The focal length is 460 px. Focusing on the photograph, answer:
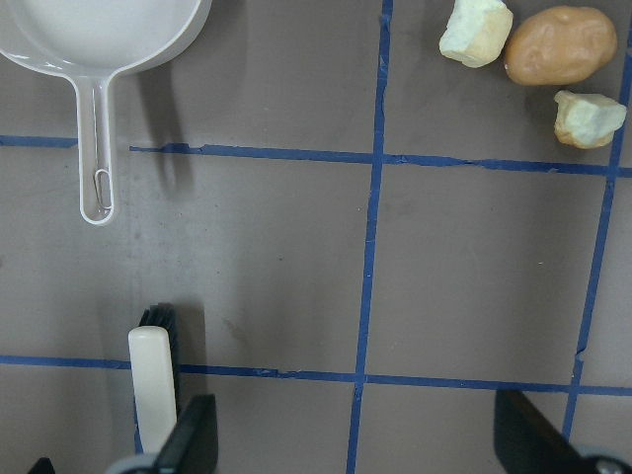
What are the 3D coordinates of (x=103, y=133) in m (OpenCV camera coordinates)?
(-0.181, -0.087, 0.387)

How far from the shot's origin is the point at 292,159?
1.520 feet

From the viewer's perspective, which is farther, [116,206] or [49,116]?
[49,116]

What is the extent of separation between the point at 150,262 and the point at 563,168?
43.5 centimetres

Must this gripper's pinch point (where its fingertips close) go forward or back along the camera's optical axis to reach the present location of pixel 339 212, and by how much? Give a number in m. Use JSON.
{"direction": "forward", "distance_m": 0.312}

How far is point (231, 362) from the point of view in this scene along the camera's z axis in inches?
19.83

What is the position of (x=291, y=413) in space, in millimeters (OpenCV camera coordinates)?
(-29, 197, 514)

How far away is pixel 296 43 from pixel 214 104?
99mm

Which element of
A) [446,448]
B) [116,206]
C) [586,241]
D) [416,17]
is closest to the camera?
[116,206]

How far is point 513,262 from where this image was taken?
1.576 feet

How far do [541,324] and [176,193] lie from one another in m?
0.410

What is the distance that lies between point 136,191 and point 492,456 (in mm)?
488

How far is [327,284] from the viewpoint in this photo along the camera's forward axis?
19.16 inches

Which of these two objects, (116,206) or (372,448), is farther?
(372,448)

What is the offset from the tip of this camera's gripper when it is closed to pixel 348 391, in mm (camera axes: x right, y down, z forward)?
(21, 113, 348)

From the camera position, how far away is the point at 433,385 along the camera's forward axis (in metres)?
0.506

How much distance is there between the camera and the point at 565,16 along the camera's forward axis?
39.4cm

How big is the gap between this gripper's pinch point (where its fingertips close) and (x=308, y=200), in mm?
325

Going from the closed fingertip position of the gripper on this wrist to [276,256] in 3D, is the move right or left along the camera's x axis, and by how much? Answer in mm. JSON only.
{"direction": "left", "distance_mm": 55}

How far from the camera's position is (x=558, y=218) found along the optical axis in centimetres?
47.1

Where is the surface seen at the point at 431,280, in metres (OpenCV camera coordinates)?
(0.119, 0.046, 0.485)

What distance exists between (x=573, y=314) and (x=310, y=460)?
33.2 centimetres

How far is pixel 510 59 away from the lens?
419mm

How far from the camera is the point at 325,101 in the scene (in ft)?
1.486

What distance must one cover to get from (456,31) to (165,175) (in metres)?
0.310

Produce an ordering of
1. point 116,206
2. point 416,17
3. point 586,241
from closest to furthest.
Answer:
point 116,206 → point 416,17 → point 586,241

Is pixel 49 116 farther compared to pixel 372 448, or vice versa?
pixel 372 448
